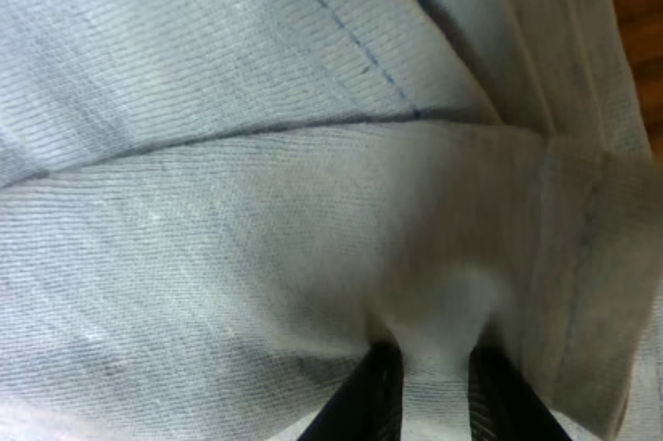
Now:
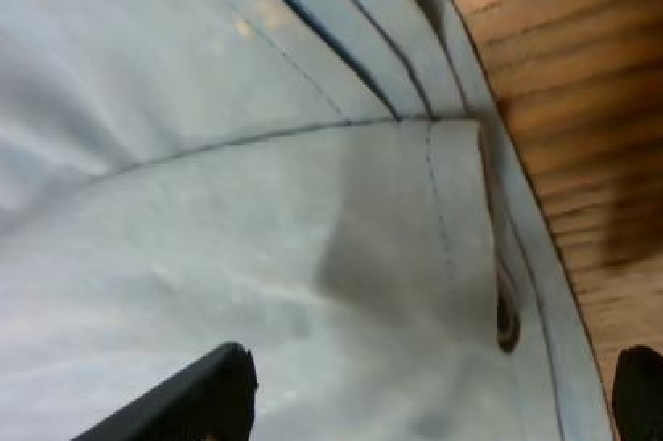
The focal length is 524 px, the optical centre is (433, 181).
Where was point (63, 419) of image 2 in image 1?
out of view
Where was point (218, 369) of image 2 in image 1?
on the gripper
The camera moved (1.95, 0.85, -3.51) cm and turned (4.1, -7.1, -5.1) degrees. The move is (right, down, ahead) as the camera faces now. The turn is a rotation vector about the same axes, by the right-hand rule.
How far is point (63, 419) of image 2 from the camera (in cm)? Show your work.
Match in image 1: out of view, so can't triangulate
Depth by eye ≈ 17.7 cm
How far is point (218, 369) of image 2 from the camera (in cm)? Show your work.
Match in image 1: it moves with the camera, so can't triangulate
Depth by eye ≈ 8.1 cm
